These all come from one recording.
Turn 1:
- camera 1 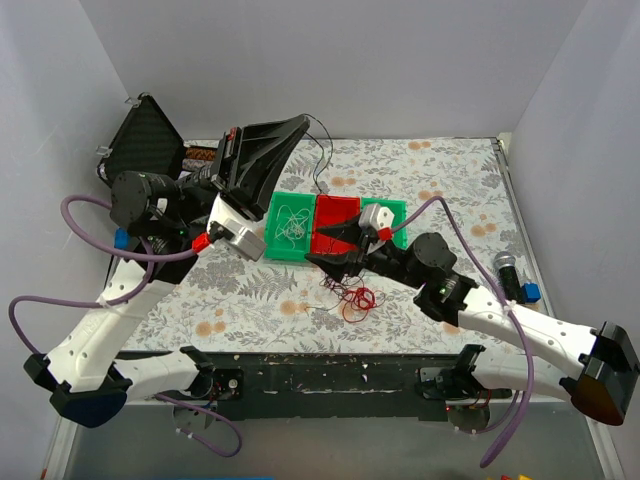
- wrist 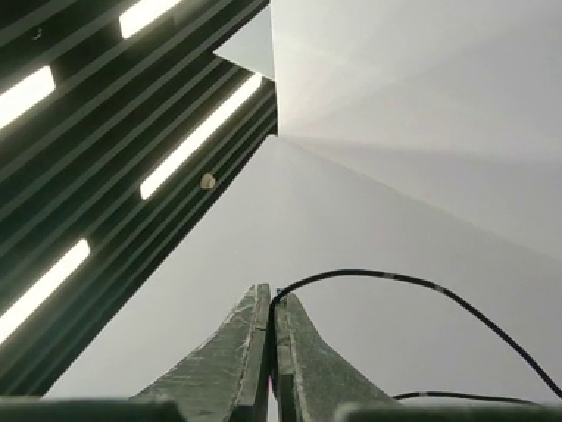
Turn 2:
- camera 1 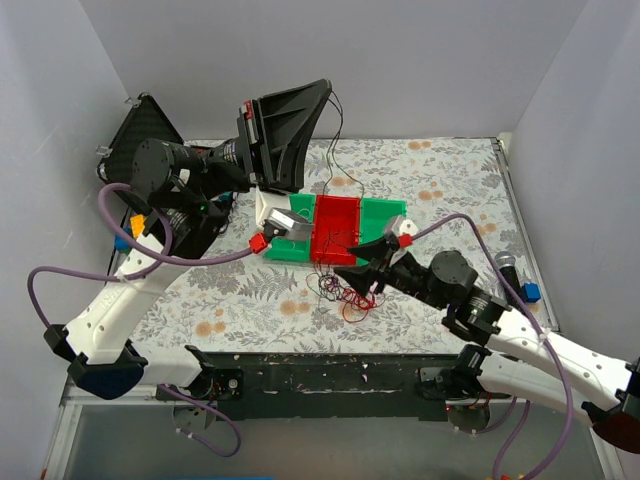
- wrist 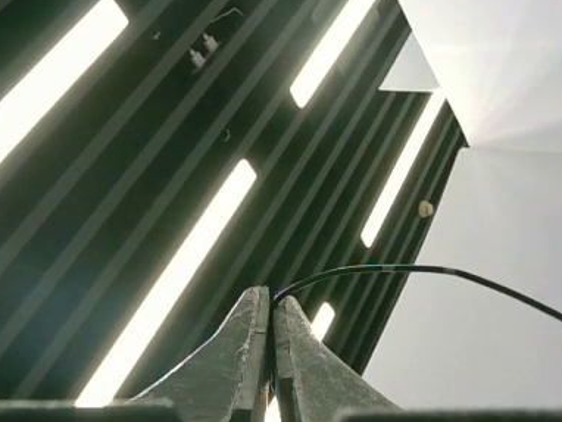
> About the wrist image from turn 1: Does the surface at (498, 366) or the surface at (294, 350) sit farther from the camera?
The surface at (498, 366)
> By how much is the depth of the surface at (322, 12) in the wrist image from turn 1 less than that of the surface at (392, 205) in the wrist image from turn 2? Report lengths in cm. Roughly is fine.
247 cm
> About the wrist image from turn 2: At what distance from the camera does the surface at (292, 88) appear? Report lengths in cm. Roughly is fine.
Roughly 246 cm
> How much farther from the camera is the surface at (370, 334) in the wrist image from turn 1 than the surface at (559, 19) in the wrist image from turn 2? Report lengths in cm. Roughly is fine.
15 cm
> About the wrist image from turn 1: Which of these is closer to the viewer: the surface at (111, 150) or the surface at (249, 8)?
The surface at (111, 150)
